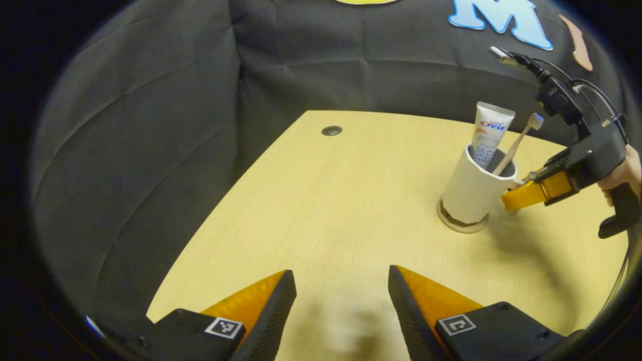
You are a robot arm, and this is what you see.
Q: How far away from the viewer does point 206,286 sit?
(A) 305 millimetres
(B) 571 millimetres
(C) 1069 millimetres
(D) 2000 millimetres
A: (A)
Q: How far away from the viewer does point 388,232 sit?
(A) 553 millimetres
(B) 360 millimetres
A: (B)
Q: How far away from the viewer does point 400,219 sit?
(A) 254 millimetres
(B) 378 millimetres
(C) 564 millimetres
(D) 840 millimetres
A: (B)
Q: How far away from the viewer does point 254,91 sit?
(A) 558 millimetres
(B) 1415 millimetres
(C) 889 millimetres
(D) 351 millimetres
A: (C)
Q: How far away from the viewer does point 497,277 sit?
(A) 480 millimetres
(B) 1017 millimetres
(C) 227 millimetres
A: (C)
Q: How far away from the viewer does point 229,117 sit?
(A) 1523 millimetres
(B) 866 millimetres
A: (B)
